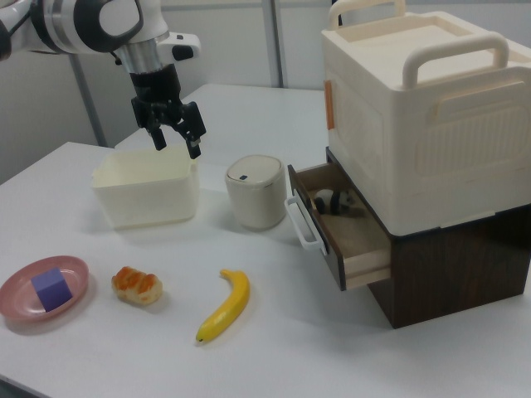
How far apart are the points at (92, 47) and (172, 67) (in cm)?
15.9
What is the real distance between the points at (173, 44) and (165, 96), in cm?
8.7
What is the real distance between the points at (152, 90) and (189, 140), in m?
0.103
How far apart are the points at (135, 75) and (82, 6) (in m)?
0.176
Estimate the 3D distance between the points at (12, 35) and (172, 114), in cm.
26.1
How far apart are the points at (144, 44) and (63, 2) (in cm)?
13.3
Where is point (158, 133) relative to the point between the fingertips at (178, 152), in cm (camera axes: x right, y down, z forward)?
-3.9, -3.5, 1.0
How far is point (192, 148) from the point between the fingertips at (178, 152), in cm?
5.6
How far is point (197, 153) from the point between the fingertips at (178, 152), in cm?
5.7
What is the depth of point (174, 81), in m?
0.835
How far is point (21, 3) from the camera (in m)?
0.715
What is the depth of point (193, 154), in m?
0.888
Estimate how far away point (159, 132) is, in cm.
93.6
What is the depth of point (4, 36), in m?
0.693
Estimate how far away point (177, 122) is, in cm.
87.1
